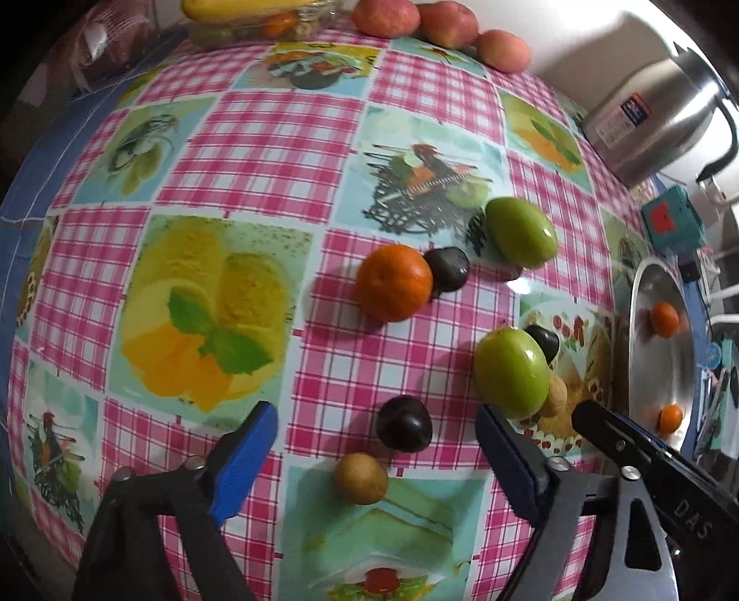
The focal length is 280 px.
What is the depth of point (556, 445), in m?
0.158
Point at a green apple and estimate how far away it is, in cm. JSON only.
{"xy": [509, 366], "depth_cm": 12.3}
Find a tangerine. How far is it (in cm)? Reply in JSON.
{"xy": [393, 278], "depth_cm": 12.4}
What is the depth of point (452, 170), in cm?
17.7
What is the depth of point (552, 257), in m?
0.147
